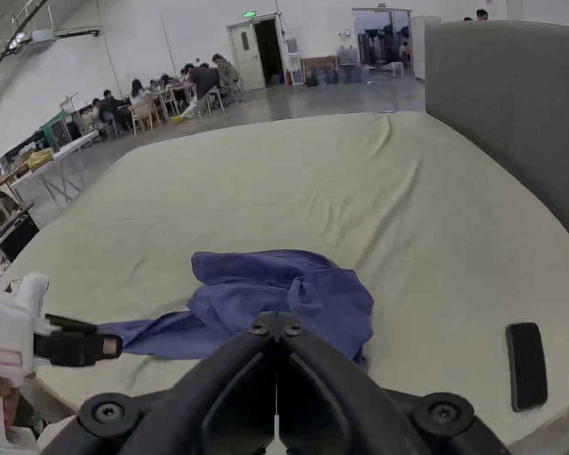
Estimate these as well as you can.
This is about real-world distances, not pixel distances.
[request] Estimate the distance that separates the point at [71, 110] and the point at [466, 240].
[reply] 1193 cm
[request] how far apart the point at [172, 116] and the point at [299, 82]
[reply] 348 cm
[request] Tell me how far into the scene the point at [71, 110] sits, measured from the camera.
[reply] 653 cm
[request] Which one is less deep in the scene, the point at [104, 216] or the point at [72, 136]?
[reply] the point at [104, 216]
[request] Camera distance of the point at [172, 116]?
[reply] 492 cm
